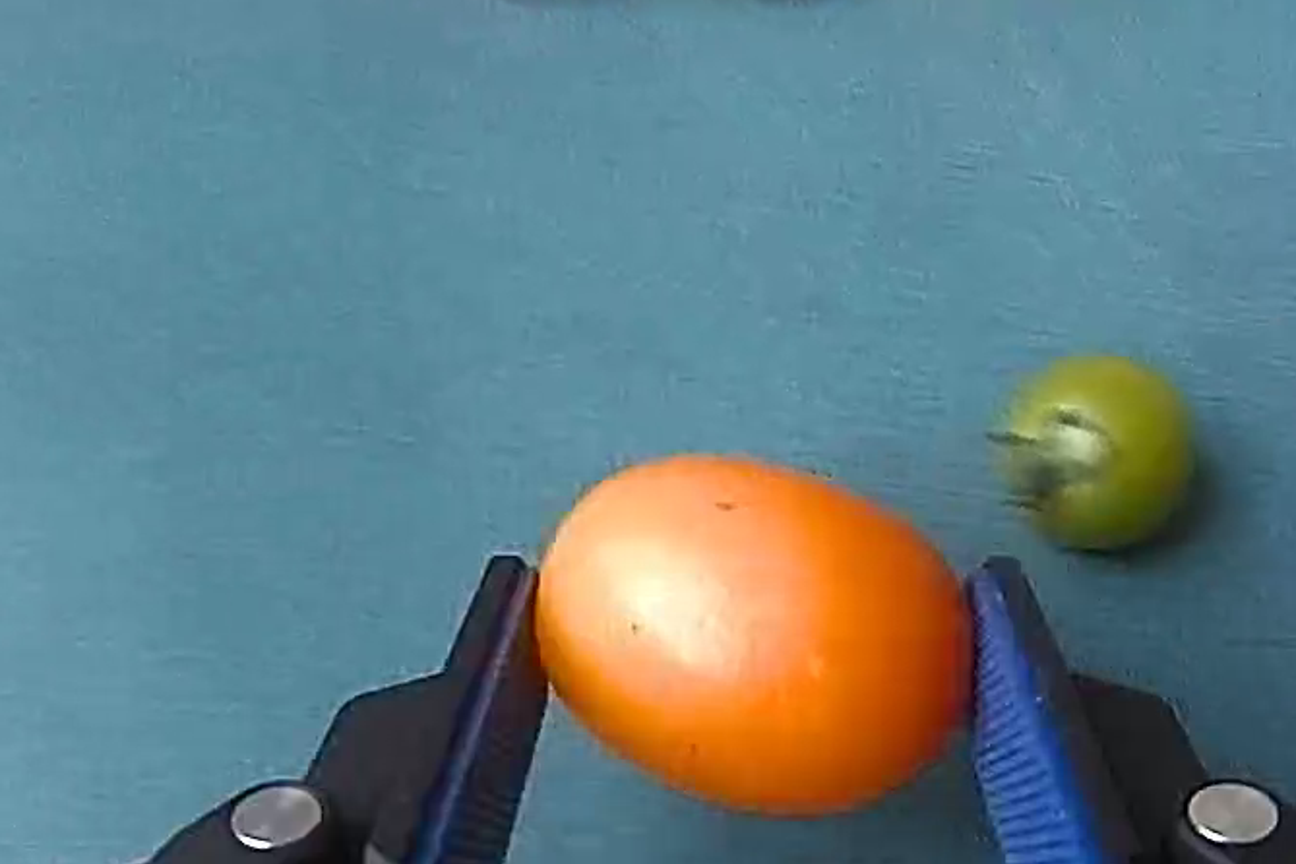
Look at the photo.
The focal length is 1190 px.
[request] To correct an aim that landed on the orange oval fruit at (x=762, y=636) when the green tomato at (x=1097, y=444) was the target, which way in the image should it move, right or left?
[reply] right
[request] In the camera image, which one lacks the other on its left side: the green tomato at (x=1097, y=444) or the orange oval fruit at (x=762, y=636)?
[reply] the orange oval fruit
